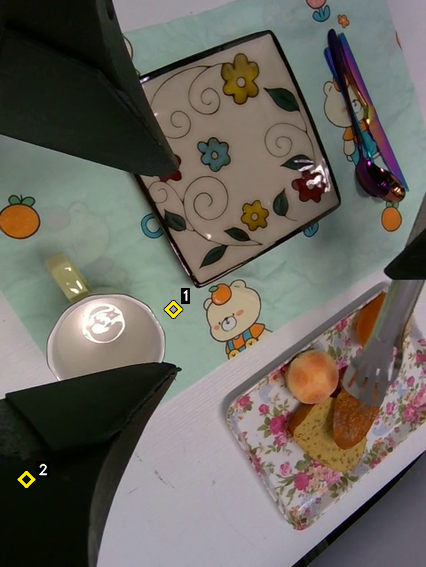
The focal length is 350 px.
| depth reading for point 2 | 6.8 cm |
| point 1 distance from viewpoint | 38.2 cm |
